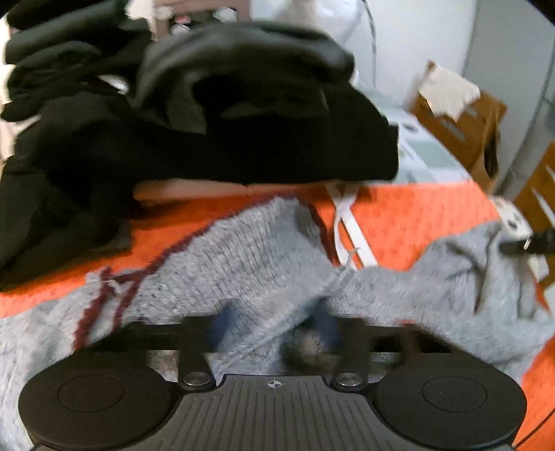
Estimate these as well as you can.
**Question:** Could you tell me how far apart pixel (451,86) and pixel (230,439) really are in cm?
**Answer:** 120.1 centimeters

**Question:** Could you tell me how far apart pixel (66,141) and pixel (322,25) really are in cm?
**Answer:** 59.9 centimeters

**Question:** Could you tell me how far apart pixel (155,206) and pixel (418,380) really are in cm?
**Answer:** 31.5 centimeters

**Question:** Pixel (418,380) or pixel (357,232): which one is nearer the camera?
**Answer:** pixel (418,380)

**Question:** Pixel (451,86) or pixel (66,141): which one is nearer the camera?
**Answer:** pixel (66,141)

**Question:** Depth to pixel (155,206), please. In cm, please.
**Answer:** 29.6 centimeters

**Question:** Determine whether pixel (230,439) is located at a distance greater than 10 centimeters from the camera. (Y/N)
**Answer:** N

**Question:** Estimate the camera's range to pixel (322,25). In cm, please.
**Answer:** 44.5 centimeters

